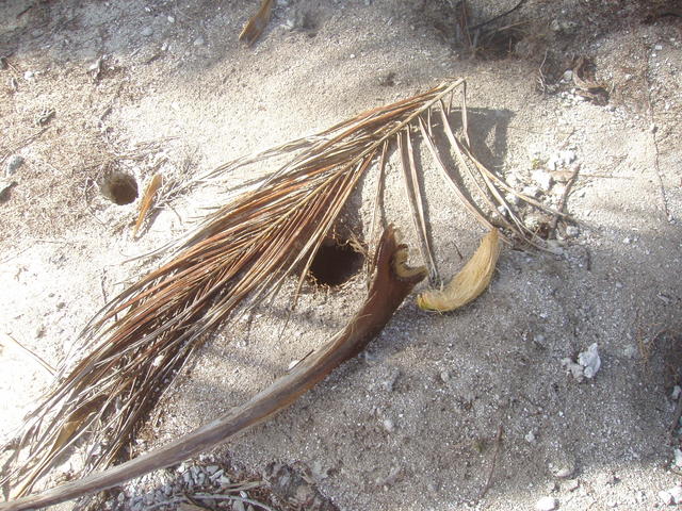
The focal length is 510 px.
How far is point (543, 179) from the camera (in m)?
1.786
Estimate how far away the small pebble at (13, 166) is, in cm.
212.7
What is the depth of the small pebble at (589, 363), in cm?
147.4
